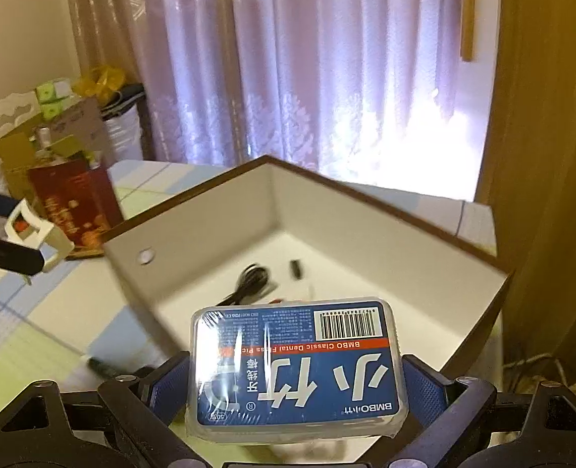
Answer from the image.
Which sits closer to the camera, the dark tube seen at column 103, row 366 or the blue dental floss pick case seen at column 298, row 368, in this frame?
the blue dental floss pick case
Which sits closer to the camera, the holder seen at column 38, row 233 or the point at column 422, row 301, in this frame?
the holder seen at column 38, row 233
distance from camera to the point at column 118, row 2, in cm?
145.6 cm
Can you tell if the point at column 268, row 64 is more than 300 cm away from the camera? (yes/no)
no
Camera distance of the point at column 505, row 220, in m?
0.584 m
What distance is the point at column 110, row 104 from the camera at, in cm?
147.3 cm
